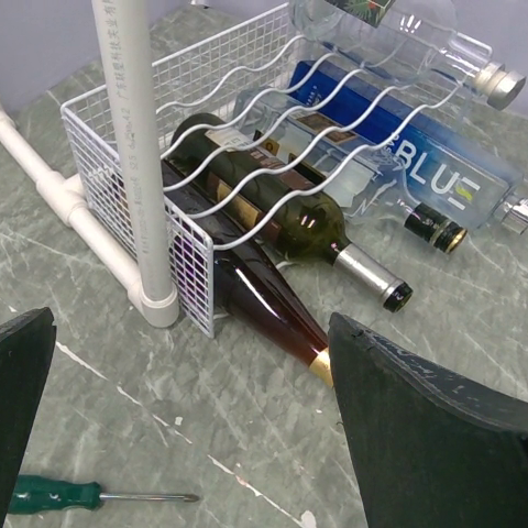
[request] When the silver cap at pixel [523, 209] is dragged toward the photo's centre, which side of it leads, left or right? Format: JSON
[reply] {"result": "left"}
[request] If the silver cap at pixel [523, 209] were nudged toward the picture's centre line, which way would it travel, left or right? Format: JSON
[reply] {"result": "left"}
